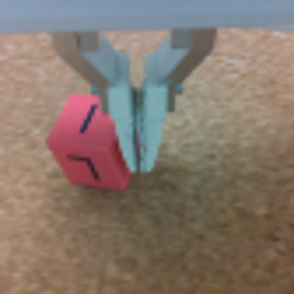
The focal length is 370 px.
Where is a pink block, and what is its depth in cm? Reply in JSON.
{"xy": [82, 141], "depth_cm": 16.6}
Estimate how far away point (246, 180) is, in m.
0.19
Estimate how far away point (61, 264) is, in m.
0.18
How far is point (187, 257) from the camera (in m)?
0.17
